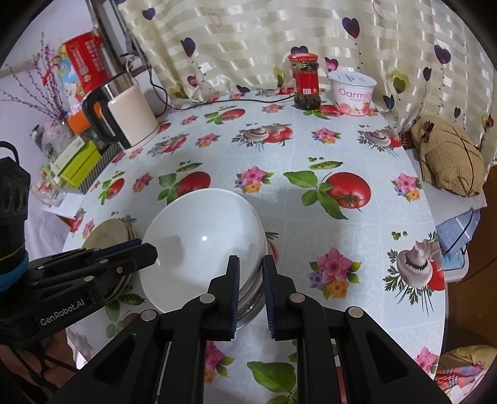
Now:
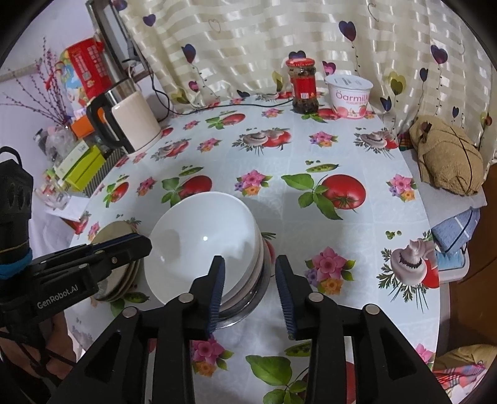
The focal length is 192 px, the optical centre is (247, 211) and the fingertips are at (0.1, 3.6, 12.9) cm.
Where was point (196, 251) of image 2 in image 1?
[195, 251]
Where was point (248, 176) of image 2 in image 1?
[249, 172]
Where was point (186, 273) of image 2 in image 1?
[185, 274]
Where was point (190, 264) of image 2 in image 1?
[190, 266]
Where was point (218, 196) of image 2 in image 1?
[219, 193]
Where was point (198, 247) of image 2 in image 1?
[198, 247]
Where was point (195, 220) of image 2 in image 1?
[194, 219]
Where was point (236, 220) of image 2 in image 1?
[238, 218]
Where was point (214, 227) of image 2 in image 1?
[214, 226]
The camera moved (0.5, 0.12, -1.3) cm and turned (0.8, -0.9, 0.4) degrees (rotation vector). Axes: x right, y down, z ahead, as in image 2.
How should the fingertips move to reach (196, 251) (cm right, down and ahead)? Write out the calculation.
In image 1: (195, 251)
Lens distortion: small
Corrected for the turn = (195, 251) rotated by (-0.8, 0.9, -0.4) degrees = (198, 254)
Disparity in y = 254 − 251 = 3 px, too small to triangulate
Depth by eye ≈ 18.0 cm
Right of the camera ≈ -5.0 cm
Down from the camera ≈ 3.9 cm
Offset = (right, down, depth) − fingertips = (-5.0, 3.9, 18.0) − (0.1, 3.6, 12.9) = (-5.1, 0.3, 5.1) cm
Between the fingers? no
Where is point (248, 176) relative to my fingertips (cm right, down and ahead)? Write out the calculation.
In image 1: (249, 172)
Lens distortion: small
Corrected for the turn = (249, 172) rotated by (-0.8, 0.9, -0.4) degrees = (252, 175)
Disparity in x = 252 − 248 = 4 px, too small to triangulate
Depth by eye ≈ 31.4 cm
Right of the camera = (x − centre x) × depth / focal length = (248 − 247) × 31.4 / 192 = 0.2 cm
Down from the camera = (y − centre y) × depth / focal length = (176 − 211) × 31.4 / 192 = -5.7 cm
Offset = (right, down, depth) − fingertips = (0.2, -5.7, 31.4) − (0.1, 3.6, 12.9) = (0.1, -9.3, 18.5) cm
Between the fingers? no
